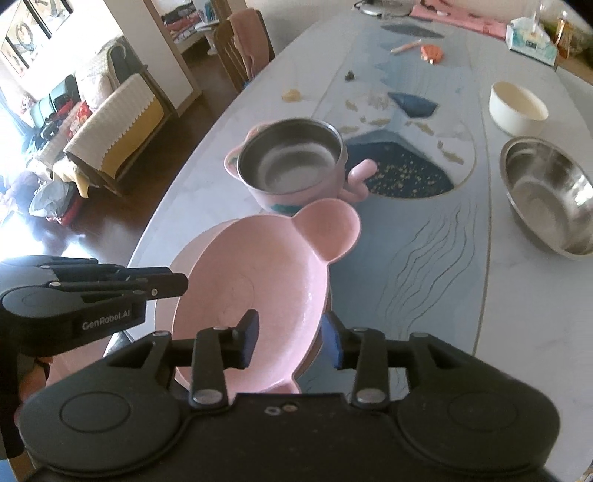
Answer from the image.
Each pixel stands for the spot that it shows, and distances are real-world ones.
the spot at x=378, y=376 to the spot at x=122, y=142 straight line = 1.96 m.
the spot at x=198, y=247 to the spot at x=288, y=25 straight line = 1.26 m.
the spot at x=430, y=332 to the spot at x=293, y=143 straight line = 0.28 m.
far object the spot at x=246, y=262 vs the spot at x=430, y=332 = The spot at x=246, y=262.
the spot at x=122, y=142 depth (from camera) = 1.47 m.
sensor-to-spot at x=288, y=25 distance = 0.98 m.
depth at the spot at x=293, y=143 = 0.34 m.
